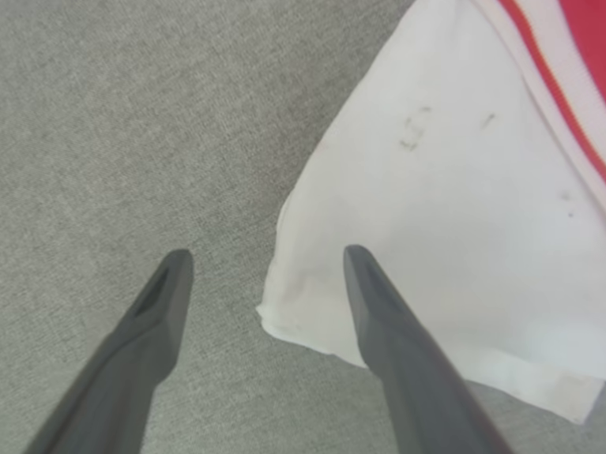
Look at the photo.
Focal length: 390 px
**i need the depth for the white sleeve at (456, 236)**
128 millimeters

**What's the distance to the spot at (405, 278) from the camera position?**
136 millimeters

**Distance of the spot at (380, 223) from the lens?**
134 millimeters

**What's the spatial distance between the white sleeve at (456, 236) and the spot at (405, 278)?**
22 millimeters

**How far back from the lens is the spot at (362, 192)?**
132 millimeters

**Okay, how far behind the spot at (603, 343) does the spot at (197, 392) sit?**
28 millimeters

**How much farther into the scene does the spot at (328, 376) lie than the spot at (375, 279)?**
46 millimeters

